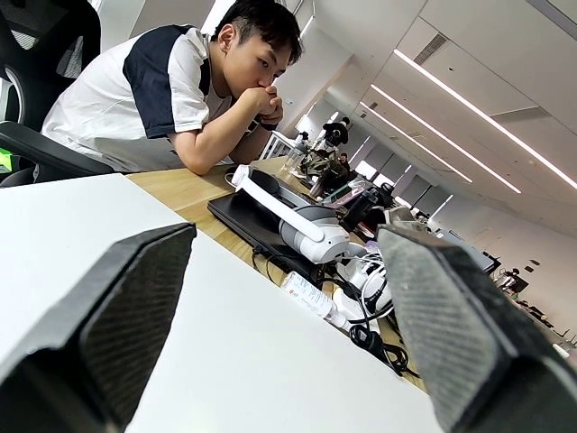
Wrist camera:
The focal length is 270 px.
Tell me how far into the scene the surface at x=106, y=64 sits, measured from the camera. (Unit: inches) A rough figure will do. roughly 26 inches
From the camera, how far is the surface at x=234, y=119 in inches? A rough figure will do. roughly 25 inches
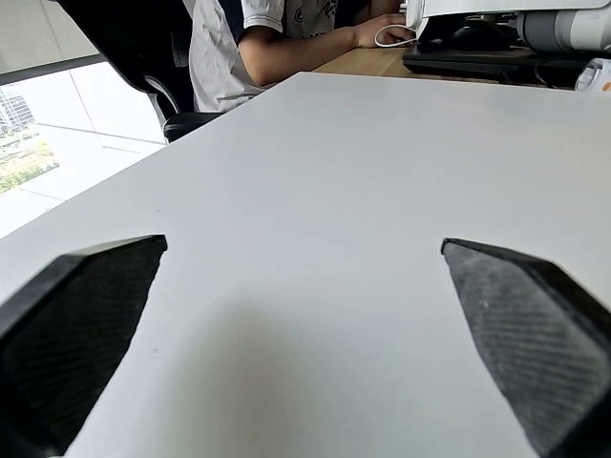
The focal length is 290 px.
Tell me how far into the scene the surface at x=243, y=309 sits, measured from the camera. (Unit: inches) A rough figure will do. roughly 5 inches
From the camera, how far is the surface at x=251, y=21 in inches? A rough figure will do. roughly 24 inches
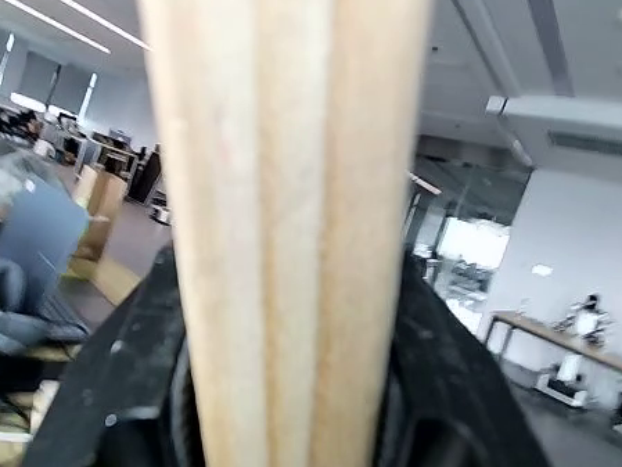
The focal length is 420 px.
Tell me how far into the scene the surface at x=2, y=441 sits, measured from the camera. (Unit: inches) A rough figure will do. roughly 20 inches
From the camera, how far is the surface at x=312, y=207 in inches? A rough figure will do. roughly 2 inches
